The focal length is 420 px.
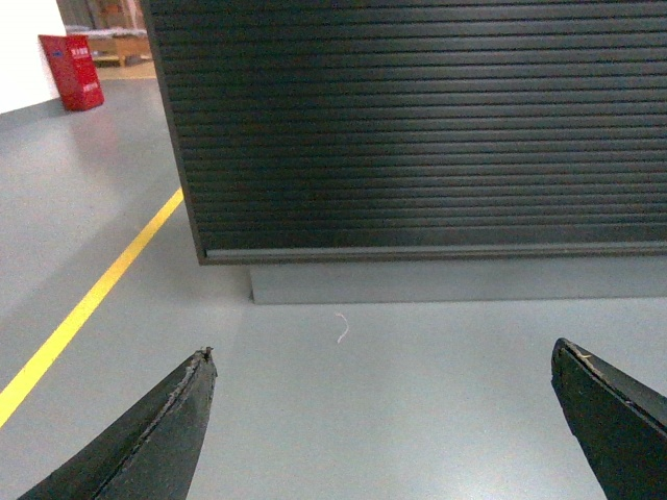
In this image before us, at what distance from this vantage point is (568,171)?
830 millimetres

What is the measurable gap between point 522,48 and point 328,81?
0.34m

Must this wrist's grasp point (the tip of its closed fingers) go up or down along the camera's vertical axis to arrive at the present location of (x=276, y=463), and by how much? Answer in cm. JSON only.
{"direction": "down", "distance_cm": 31.1}

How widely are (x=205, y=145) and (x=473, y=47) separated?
0.52 metres

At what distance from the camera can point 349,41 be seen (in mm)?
720

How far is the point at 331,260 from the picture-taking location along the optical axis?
940 mm

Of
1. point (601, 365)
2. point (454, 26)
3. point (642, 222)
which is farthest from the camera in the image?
point (642, 222)

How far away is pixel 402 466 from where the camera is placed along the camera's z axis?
67.7 centimetres

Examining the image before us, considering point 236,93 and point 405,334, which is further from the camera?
point 405,334

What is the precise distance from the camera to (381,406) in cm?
77.6

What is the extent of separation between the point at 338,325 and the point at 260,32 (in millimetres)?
614

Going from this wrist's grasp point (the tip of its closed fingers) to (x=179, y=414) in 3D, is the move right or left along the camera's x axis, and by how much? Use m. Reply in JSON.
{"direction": "left", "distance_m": 0.041}

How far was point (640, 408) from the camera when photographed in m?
0.07

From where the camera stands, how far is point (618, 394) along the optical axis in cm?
7.9

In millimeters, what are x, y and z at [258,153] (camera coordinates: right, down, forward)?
(-162, -207, 819)

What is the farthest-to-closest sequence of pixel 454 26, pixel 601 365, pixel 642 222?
pixel 642 222 > pixel 454 26 > pixel 601 365

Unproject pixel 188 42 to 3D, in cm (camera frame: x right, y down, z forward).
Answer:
(-26.7, -37.8, 72.5)

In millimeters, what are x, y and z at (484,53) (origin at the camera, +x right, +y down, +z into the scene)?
(246, -359, 727)

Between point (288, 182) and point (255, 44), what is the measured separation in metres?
0.26

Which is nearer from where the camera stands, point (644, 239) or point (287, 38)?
point (287, 38)

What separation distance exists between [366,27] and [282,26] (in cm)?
14.1

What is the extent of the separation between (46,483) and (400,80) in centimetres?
78.7

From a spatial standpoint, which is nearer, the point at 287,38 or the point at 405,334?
the point at 287,38

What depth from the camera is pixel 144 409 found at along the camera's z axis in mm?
79

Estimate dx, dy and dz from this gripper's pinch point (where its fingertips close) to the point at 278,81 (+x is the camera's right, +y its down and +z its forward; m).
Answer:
(-0.123, -0.343, 0.653)

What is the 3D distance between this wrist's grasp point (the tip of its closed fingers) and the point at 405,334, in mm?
863

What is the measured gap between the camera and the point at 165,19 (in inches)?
27.89
